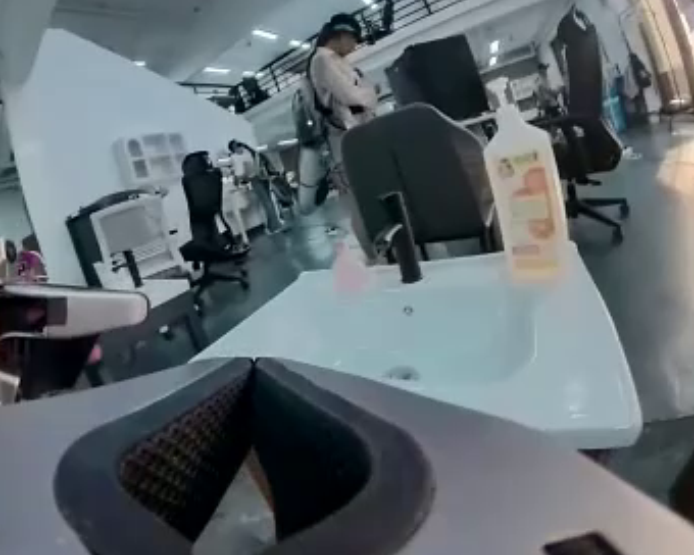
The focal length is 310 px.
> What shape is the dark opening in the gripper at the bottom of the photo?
Roughly a diamond
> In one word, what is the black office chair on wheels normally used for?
Sitting
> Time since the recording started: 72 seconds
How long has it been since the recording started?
72 seconds
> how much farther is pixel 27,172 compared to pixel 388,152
My estimate is 70.6 cm.
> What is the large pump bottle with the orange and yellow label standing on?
It is standing on the rim of the white sink.
